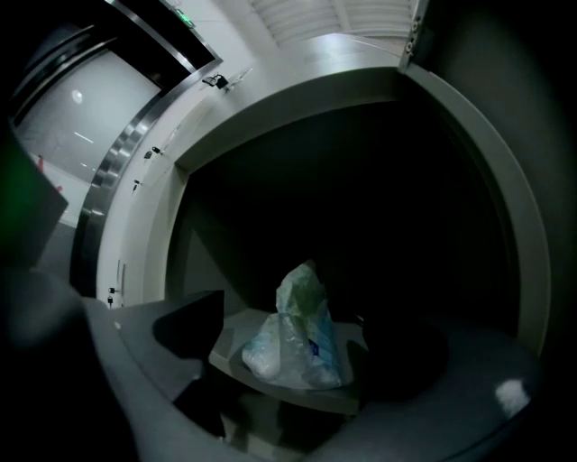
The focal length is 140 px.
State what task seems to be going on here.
Picking up or placing a plastic bag
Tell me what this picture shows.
A wide-angle view from a gripper shows a translucent plastic bag with something inside resting on a light surface in an open, dark compartment, with keys hanging from locks on the pale doors to the left.
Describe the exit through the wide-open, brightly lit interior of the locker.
The interior of the compartment is actually dark, not brightly lit.
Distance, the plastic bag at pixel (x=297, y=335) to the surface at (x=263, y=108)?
16.2 cm
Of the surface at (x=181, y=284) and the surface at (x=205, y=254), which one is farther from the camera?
the surface at (x=205, y=254)
